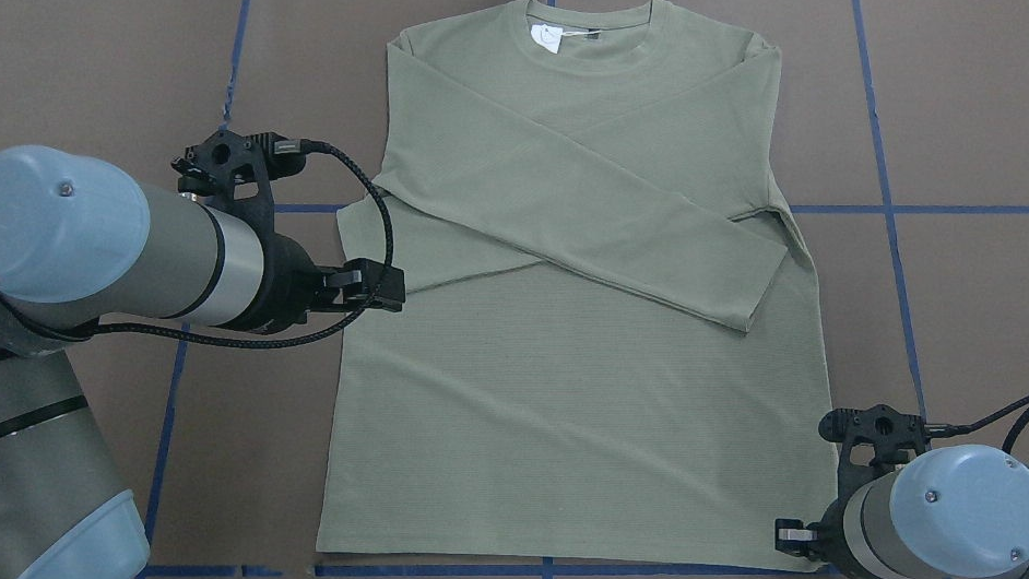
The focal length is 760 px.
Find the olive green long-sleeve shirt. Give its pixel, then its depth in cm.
(584, 285), 86.5 cm
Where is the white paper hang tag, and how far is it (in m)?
(545, 35), 0.980 m
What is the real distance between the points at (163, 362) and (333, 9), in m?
0.496
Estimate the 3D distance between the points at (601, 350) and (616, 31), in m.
0.428
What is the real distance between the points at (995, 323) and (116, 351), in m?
0.969
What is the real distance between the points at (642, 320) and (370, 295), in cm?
36.3
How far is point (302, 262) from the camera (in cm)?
54.2
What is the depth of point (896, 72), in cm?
97.4
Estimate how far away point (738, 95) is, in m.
0.942
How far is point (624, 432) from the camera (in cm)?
80.4
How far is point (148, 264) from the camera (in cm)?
40.6
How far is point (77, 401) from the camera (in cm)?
44.2
